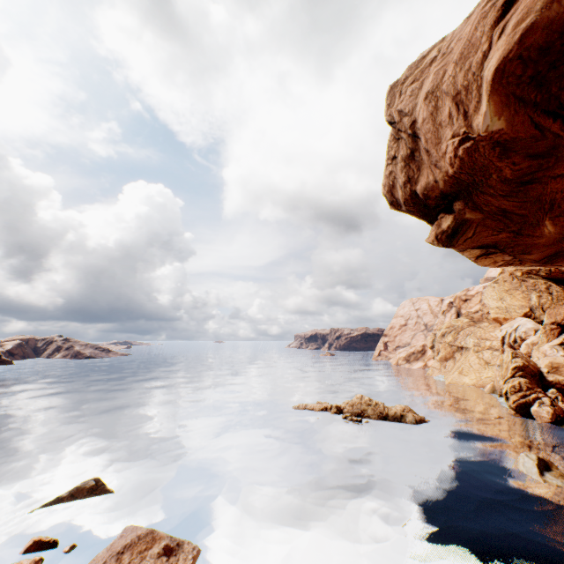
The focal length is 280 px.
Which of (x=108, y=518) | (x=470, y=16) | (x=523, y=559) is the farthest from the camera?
(x=470, y=16)

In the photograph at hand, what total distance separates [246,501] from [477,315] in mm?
83260

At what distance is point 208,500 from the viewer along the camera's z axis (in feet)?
59.6

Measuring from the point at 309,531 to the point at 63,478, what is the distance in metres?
18.9

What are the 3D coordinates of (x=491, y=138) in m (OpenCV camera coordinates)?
(10.96, -7.50, 14.77)

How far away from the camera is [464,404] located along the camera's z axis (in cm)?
4378

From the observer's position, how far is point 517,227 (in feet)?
60.5

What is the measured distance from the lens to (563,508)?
17.5 meters

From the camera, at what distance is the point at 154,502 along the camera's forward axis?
18016mm

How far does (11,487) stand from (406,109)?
131 ft

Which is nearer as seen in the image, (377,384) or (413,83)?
(413,83)

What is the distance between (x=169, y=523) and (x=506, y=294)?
3021 inches

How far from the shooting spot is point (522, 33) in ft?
40.1

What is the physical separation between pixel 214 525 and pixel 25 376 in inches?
3311

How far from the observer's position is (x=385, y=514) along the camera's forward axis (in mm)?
16828

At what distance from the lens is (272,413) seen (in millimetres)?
38406

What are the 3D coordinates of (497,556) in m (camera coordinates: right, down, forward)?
(10.40, 13.25, 13.61)

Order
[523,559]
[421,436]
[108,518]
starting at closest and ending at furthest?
[523,559], [108,518], [421,436]

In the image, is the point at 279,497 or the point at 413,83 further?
the point at 413,83

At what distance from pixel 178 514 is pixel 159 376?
61867 mm

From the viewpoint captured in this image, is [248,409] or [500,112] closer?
[500,112]

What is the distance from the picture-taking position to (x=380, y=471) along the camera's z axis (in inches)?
875

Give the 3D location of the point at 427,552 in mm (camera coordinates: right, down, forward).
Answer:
(7196, 13327, 13914)
